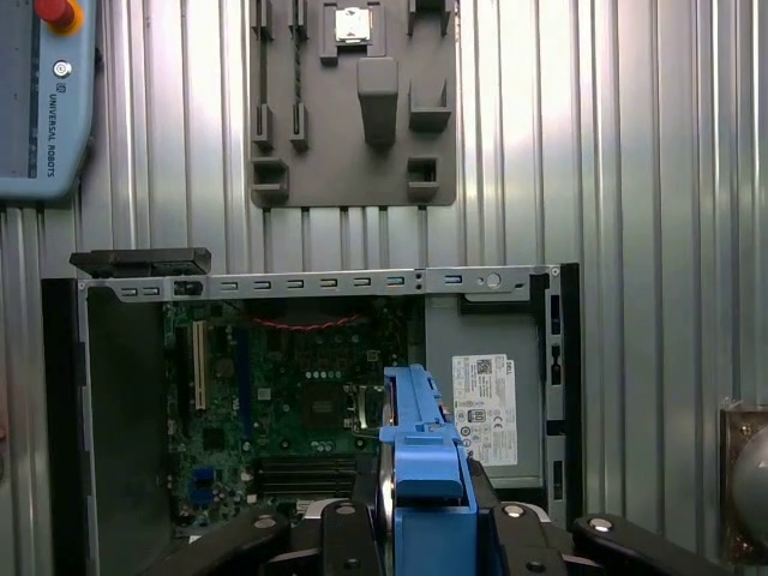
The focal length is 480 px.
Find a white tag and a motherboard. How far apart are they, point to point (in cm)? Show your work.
White tag: pixel (484, 378), depth ≈ 32.6 cm
Motherboard: pixel (276, 389), depth ≈ 47.0 cm
Offset across the image ≈ 17.9 cm
Depth offset = 47.0 − 32.6 = 14.4 cm
Straight-line distance = √(offset across the image² + depth offset²) = √(17.9² + 14.4²) = 23.0 cm
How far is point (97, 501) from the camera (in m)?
0.33
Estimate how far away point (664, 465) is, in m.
0.48
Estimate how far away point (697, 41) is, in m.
0.48
